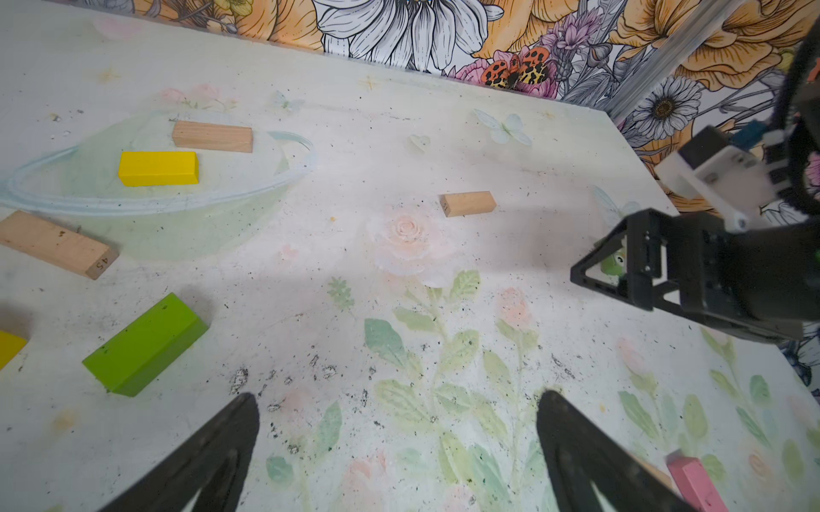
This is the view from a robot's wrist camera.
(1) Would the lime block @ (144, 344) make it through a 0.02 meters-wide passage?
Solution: No.
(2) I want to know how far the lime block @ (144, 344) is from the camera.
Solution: Around 19.9 centimeters.
